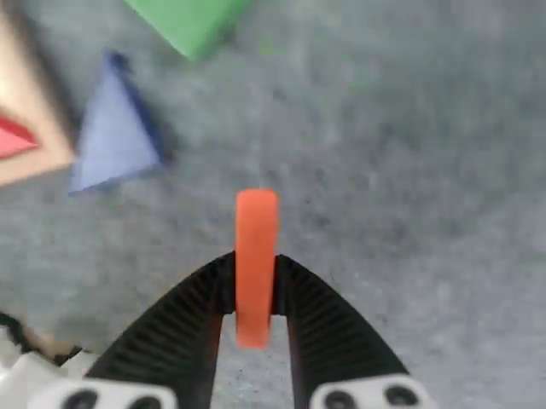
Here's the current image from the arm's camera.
So how far away from us is the purple triangle at (115, 137) in this picture?
1) 10.2 cm 2) 16.8 cm 3) 27.6 cm 4) 45.4 cm
Answer: 2) 16.8 cm
How much distance separates the camera from pixel (334, 244)?
1) 13.5 cm 2) 9.1 cm 3) 19.8 cm 4) 29.2 cm
Answer: 3) 19.8 cm
Give me the range from the camera to pixel (411, 136).
1) 4.6 cm 2) 7.1 cm 3) 11.0 cm 4) 17.1 cm
Answer: 4) 17.1 cm
